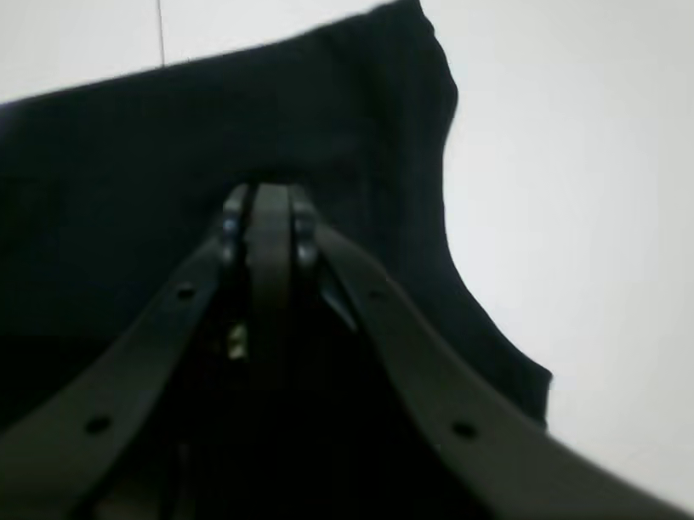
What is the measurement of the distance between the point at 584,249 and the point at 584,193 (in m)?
0.03

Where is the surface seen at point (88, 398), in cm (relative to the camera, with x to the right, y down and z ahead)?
(-3.5, 1.9, 5.8)

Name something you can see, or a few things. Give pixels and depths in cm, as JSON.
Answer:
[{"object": "T-shirt", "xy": [116, 168], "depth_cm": 18.0}]

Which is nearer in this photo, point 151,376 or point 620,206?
point 151,376

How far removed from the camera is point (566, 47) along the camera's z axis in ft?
0.81

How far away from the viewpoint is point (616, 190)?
239mm

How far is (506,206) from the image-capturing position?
0.23 m

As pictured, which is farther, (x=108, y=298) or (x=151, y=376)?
(x=108, y=298)

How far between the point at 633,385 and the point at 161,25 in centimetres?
27.6

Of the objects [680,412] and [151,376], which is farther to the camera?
[680,412]

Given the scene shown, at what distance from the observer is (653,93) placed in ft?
0.81

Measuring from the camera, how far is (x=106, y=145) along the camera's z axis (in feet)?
0.59

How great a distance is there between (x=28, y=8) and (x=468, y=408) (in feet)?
0.89

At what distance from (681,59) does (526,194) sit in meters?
0.10

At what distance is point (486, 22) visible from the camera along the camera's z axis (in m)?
0.24

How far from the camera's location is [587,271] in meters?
0.23

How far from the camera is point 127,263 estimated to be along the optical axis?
0.18 meters

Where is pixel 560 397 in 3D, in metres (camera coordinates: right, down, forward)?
(0.094, 0.061, 0.224)
